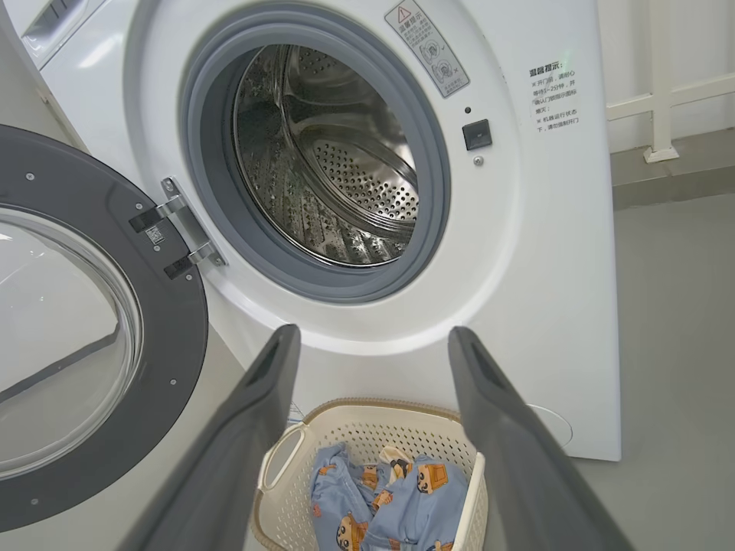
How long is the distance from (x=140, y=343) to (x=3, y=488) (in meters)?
0.211

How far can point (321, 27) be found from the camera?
31.1 cm

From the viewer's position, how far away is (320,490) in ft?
1.692

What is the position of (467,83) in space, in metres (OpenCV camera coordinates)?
(0.079, -0.153, 0.297)

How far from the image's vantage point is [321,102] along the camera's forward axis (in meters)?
0.677

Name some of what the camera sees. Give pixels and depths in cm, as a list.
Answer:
- white railing (661,76): 85.1 cm
- door hinge (192,229): 50.7 cm
- basket (371,429): 57.2 cm

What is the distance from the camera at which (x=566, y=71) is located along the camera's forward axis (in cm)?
25.6

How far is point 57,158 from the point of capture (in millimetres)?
396

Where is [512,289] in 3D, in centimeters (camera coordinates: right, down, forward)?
(14.2, 1.4, 37.1)

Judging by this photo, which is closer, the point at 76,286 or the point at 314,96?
the point at 76,286

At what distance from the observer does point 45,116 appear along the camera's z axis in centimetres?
142.5

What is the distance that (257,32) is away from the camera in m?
0.332

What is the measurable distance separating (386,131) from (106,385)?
0.577 meters

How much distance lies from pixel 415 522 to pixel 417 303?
0.822ft

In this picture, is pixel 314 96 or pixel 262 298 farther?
pixel 314 96

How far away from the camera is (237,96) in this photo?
457 mm

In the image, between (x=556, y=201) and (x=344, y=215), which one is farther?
(x=344, y=215)

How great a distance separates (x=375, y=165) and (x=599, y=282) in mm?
481
